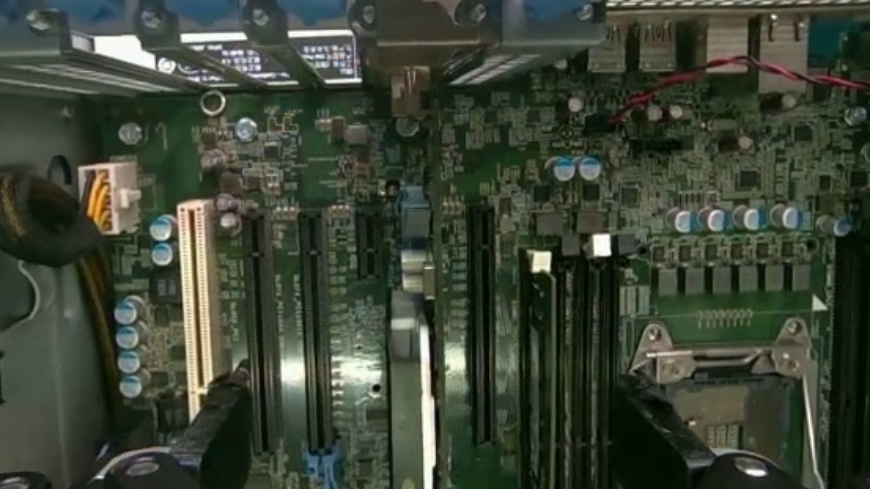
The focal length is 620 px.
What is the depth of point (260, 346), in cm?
22.9
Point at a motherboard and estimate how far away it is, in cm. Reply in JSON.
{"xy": [589, 231], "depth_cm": 22.9}
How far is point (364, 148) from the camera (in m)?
0.227
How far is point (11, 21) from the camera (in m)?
0.112
